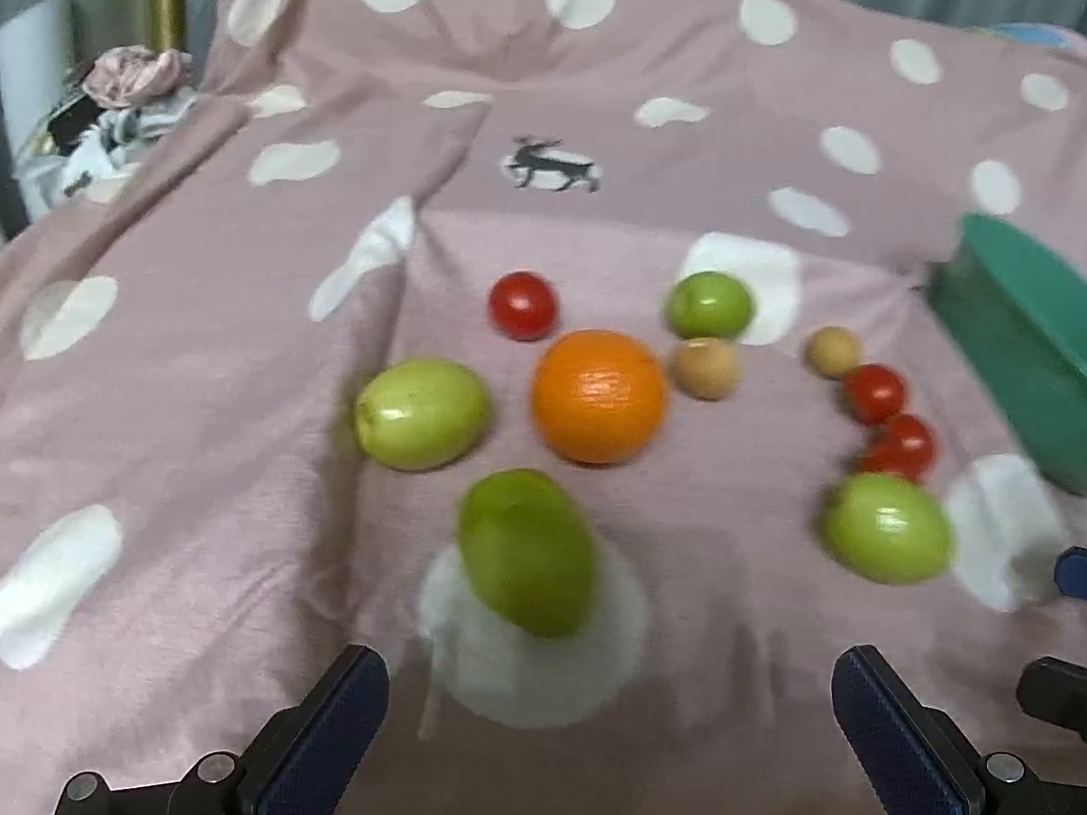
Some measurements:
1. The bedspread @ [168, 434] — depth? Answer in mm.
165 millimeters.
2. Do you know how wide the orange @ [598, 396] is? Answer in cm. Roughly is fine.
5 centimeters.
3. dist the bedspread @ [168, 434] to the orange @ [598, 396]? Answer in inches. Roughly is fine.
7 inches.
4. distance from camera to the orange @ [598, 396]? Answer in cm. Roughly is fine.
17 centimeters.
